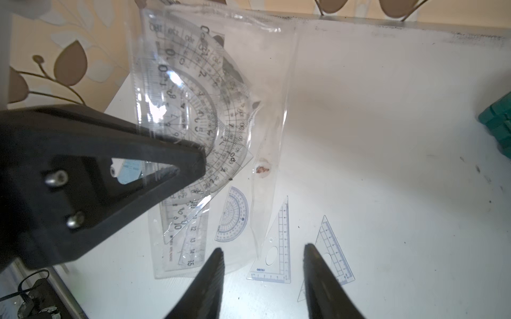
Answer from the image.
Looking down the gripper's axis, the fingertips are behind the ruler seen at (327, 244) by 4.7 in.
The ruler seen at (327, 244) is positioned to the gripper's right.
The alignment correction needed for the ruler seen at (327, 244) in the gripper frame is 3.8 in to the right and 5.4 in down.
